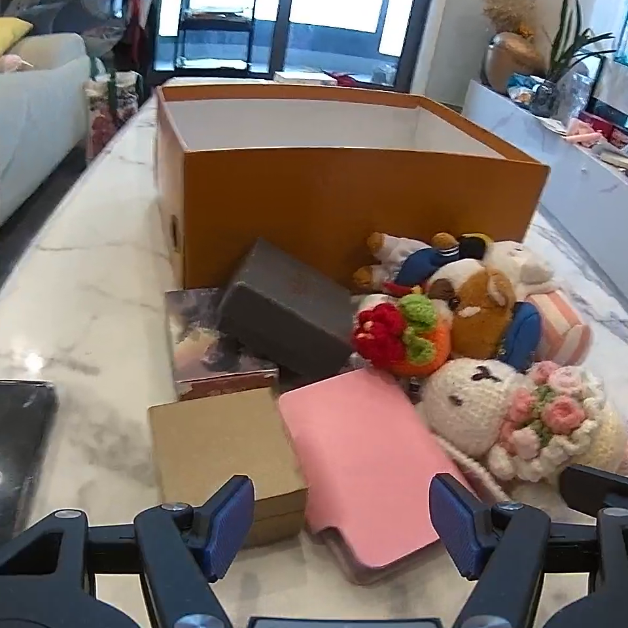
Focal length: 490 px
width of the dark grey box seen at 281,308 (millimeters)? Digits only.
75
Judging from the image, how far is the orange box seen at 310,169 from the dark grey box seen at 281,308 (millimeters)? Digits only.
101
